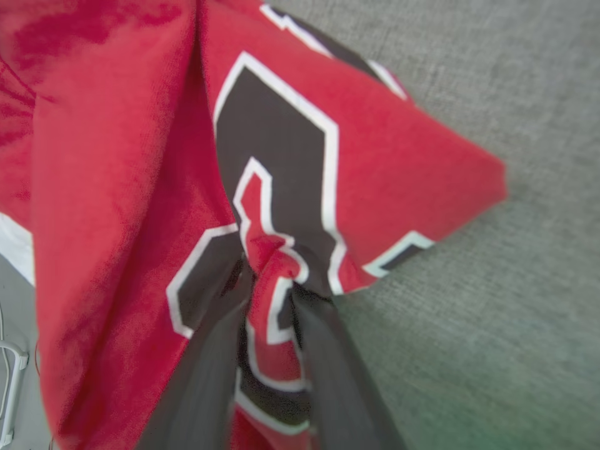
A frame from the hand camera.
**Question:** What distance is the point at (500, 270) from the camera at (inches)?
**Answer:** approximately 2.8in

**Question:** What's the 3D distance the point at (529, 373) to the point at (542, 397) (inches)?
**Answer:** approximately 0.2in

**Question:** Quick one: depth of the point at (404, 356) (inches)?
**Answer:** approximately 3.2in

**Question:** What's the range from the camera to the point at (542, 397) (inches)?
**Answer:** approximately 2.8in

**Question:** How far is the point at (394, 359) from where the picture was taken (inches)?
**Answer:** approximately 3.2in

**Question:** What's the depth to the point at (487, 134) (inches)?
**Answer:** approximately 2.8in

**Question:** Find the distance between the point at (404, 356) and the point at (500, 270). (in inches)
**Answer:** approximately 1.2in

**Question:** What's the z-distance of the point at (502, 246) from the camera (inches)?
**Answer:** approximately 2.8in

